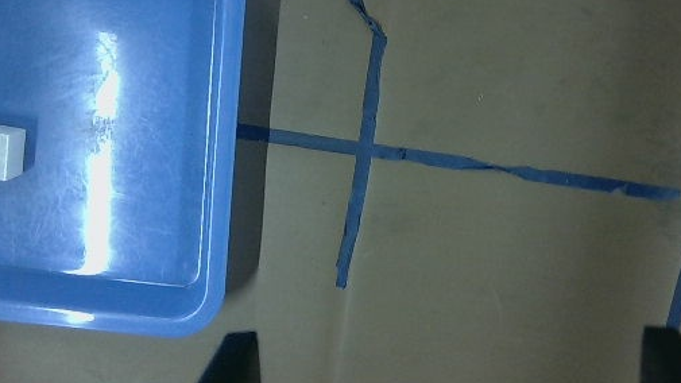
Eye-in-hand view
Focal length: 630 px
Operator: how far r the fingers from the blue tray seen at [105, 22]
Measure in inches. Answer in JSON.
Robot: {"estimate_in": 13.5}
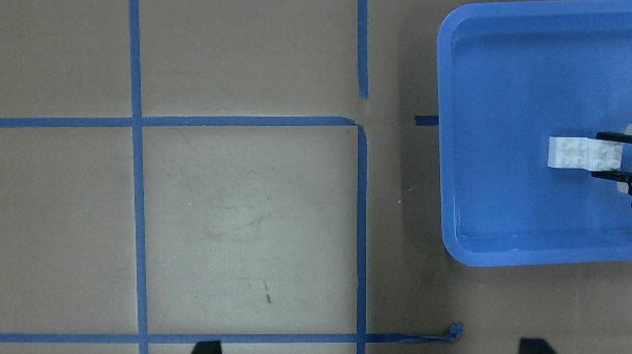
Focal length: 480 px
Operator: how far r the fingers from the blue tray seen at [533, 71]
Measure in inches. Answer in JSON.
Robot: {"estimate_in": 17.2}
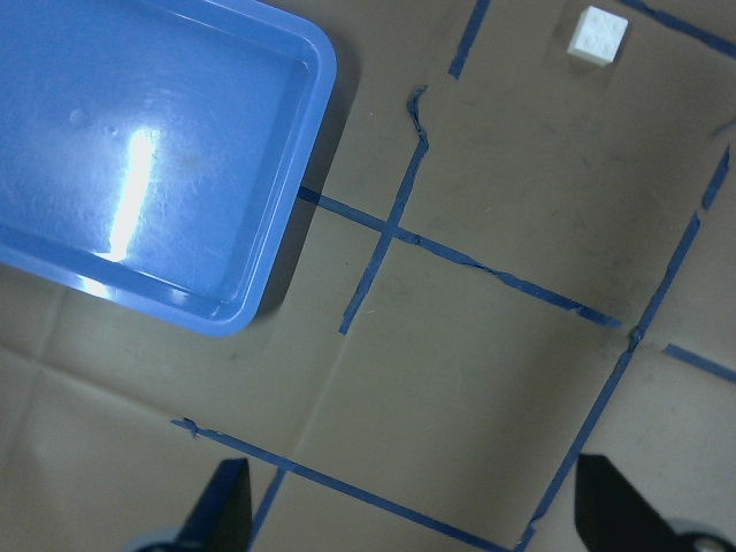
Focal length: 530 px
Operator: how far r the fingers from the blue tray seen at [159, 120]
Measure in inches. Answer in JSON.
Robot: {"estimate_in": 15.5}
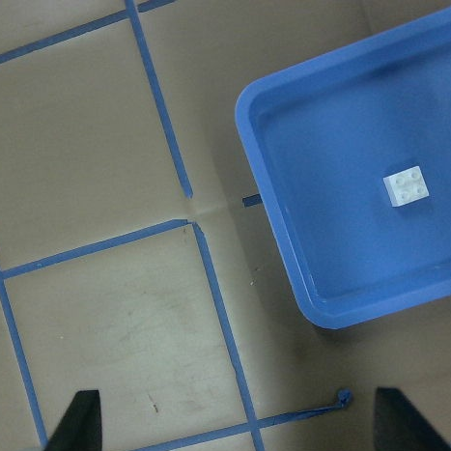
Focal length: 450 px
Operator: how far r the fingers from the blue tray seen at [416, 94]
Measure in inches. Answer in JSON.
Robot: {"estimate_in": 16.8}
